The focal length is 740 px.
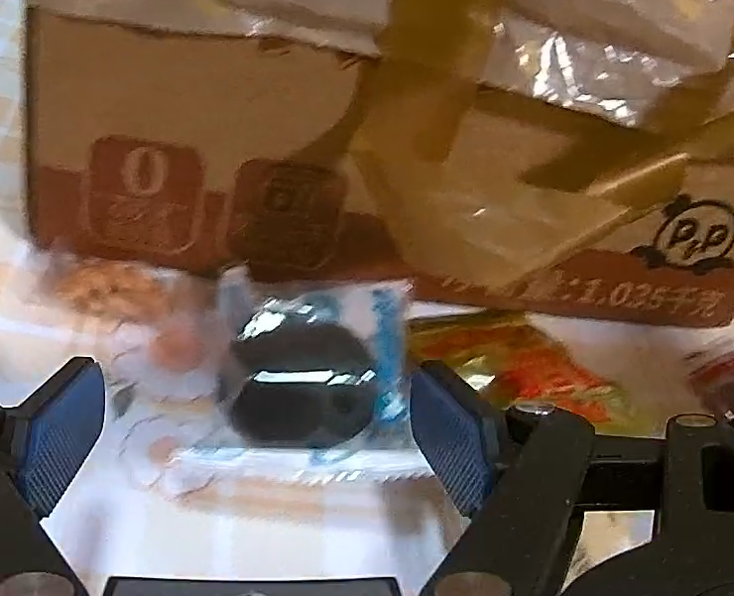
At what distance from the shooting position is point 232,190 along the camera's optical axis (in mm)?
220

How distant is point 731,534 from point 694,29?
0.171 meters

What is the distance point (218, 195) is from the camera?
22.1cm

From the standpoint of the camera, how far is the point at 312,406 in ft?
0.633

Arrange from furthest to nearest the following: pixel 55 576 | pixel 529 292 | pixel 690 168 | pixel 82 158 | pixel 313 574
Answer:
pixel 529 292
pixel 690 168
pixel 82 158
pixel 313 574
pixel 55 576

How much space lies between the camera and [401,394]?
7.85 inches

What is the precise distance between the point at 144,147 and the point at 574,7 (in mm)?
129

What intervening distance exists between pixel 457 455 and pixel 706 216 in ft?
0.613

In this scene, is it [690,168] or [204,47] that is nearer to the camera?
[204,47]

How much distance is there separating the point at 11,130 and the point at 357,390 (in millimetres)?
188

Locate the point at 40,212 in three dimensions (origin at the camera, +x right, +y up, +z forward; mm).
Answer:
(-104, 26, 219)

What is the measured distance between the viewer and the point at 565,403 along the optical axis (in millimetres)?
213

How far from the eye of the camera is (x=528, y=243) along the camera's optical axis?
0.181 m

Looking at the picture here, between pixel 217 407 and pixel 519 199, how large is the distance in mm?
103

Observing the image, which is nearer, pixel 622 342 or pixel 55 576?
pixel 55 576

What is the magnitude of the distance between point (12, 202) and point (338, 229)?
0.120 meters

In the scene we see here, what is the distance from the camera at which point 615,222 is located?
0.601 ft

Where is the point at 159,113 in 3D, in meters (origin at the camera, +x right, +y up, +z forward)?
(-0.058, 0.052, 0.199)

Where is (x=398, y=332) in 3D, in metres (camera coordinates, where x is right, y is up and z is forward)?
(0.009, -0.010, 0.212)

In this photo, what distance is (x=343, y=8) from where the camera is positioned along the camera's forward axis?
0.182 m

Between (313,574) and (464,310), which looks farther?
(464,310)

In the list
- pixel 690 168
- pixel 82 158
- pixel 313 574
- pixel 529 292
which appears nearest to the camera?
pixel 313 574

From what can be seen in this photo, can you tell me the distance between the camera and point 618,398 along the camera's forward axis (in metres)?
0.224
